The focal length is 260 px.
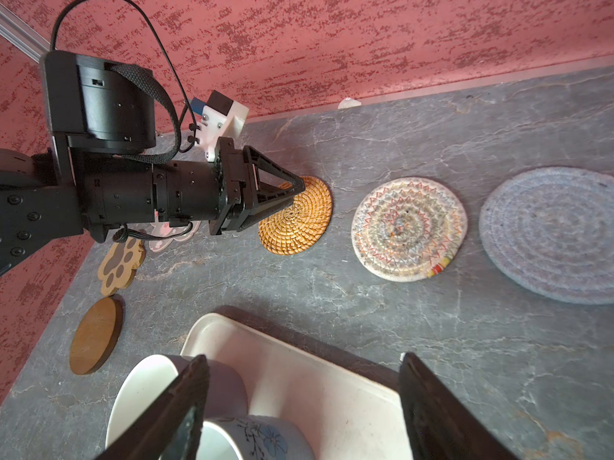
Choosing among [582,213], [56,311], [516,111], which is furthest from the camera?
[56,311]

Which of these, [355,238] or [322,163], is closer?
[355,238]

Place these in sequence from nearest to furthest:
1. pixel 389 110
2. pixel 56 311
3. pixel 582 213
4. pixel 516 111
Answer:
1. pixel 582 213
2. pixel 516 111
3. pixel 389 110
4. pixel 56 311

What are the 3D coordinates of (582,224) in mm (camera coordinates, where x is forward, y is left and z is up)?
(200, -206, 4)

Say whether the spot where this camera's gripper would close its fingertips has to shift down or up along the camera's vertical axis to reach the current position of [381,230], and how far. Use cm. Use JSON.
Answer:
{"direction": "up", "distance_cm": 4.7}

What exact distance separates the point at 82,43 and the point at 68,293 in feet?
1.515

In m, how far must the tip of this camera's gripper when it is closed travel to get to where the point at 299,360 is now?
0.176

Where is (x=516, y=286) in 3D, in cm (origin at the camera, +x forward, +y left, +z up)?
(20.8, -16.3, -4.1)

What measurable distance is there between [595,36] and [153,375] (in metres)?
0.513

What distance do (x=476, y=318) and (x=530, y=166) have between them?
0.139 metres

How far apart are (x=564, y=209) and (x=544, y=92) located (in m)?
0.125

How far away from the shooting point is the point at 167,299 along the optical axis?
1.251ft

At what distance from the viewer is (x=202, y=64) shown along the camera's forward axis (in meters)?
0.424

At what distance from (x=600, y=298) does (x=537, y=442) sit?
98 mm

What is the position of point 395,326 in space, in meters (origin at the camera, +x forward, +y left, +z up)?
(0.234, -0.078, -0.080)

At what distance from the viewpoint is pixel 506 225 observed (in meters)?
0.222

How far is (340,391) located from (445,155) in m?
0.241

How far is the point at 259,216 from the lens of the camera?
11.48 inches

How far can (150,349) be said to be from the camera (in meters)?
0.357

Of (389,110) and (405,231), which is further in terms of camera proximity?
(389,110)

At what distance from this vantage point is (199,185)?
241mm

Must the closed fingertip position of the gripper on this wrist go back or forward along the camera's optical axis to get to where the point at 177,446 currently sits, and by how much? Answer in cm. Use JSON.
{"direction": "back", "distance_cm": 1.8}

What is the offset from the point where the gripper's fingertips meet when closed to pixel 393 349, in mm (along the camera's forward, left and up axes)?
(133, -78, -48)

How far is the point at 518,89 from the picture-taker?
26.8cm

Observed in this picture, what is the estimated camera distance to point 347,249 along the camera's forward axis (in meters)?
0.284

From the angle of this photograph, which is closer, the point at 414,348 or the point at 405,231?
the point at 414,348

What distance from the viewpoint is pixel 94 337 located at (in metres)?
0.405
